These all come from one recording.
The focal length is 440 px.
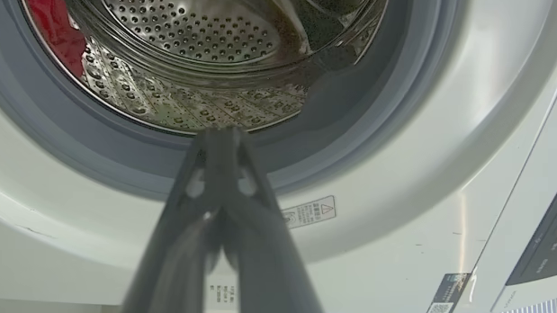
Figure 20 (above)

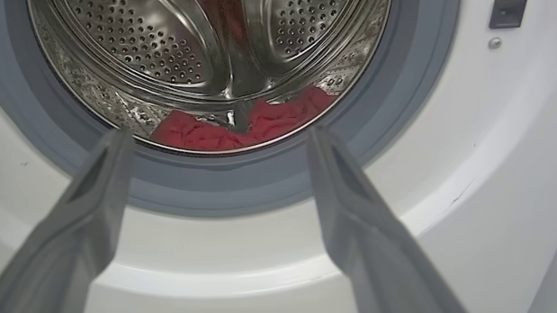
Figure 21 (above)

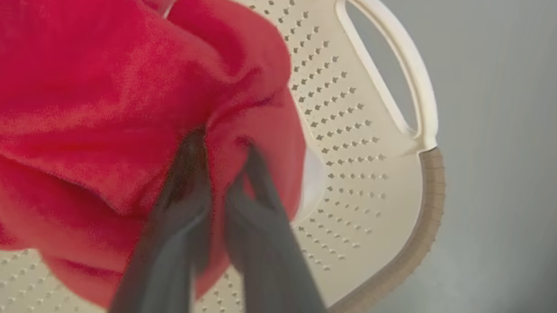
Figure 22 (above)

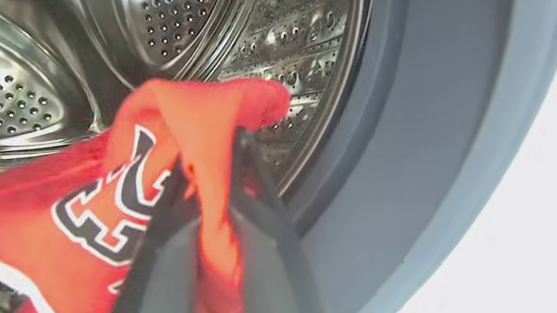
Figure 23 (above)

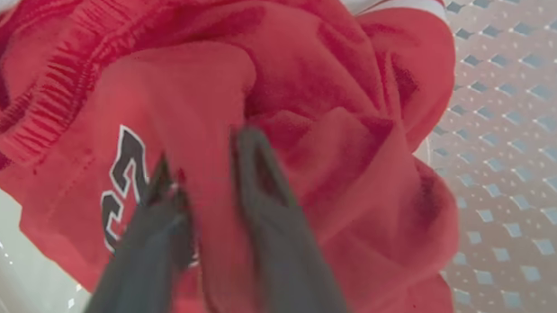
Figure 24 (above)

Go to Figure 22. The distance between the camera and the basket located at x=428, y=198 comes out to 0.302 metres.
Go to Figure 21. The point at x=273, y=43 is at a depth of 0.733 metres.
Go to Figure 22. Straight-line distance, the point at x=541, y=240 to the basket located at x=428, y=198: 0.249 metres.
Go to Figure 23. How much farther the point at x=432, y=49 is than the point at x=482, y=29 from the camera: 0.029 metres.
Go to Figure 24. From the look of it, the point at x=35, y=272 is 0.236 metres from the camera.
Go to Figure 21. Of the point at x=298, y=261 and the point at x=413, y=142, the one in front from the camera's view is the point at x=413, y=142.
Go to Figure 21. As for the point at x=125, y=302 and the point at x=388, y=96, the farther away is the point at x=125, y=302.
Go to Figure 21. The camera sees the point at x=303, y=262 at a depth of 0.445 metres.
